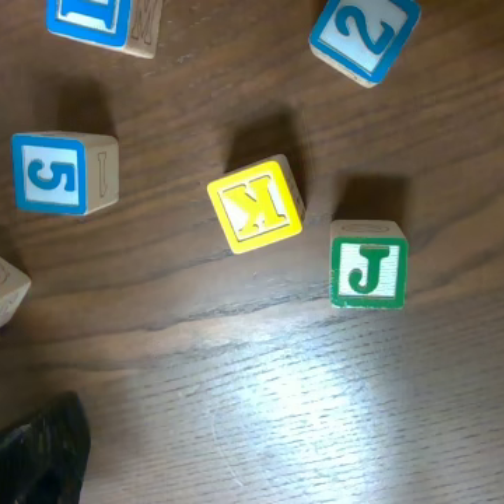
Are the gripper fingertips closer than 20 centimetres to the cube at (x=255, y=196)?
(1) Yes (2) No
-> (1)
